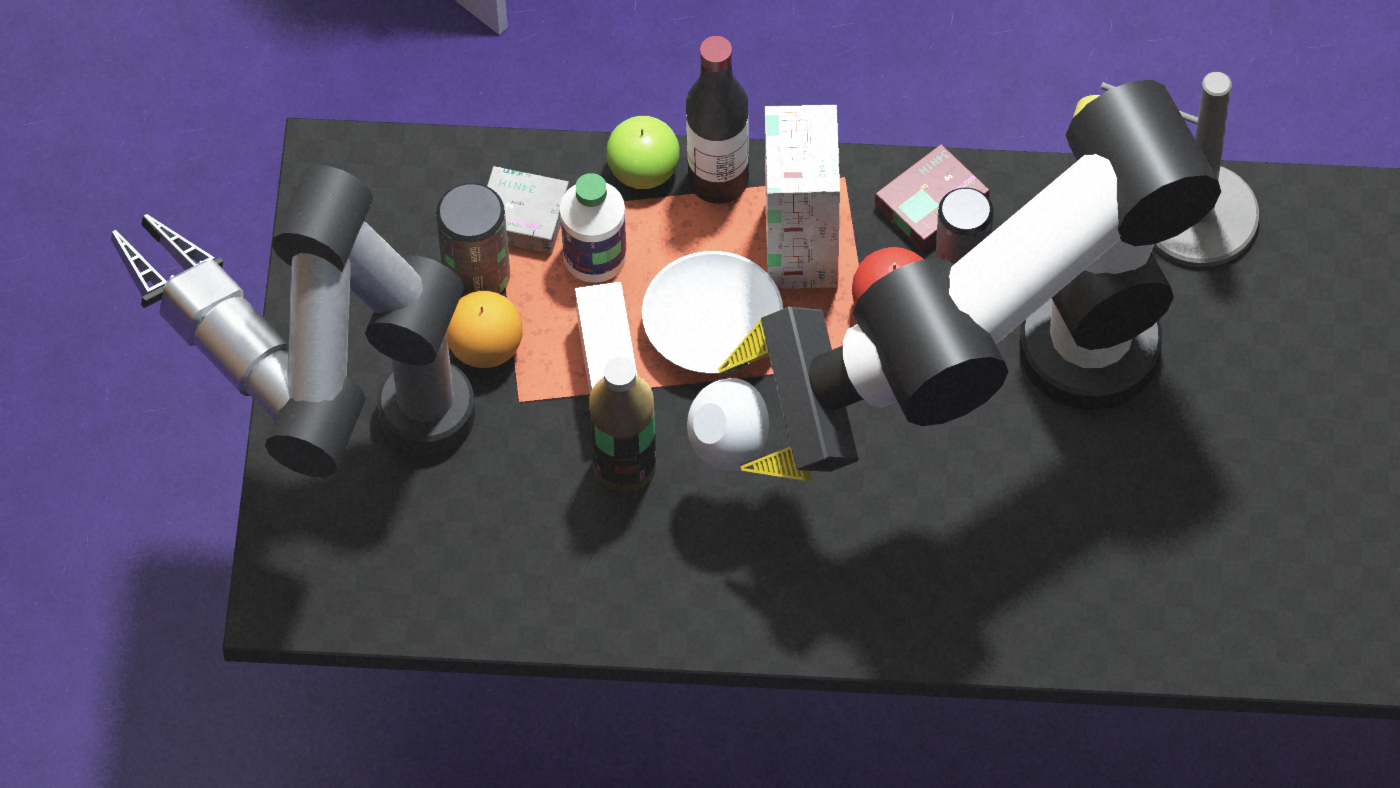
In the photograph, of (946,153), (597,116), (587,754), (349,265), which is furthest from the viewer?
(597,116)

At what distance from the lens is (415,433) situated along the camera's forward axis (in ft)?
16.265

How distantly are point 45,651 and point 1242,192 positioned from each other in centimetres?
142.0

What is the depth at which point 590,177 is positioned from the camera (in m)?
4.985

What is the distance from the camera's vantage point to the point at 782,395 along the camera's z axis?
4781mm

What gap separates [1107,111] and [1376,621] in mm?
561

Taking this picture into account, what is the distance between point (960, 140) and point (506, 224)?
3.196ft

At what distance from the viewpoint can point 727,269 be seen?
506.0cm

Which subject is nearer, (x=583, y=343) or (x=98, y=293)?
(x=583, y=343)

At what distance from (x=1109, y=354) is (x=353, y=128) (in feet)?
2.614

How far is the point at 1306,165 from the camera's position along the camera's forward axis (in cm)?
513.4

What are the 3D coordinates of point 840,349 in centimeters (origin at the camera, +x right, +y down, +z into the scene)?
(12.9, -4.1, 475.7)

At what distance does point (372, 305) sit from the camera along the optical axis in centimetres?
479.4

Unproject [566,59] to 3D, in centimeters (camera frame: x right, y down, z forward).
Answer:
(-15.3, -38.5, 597.4)

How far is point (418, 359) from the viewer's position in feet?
15.847

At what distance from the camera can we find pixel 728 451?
4.837 meters

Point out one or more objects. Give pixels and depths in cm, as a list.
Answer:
- bottle (622, 428): 485.4 cm

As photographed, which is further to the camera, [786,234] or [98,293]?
[98,293]
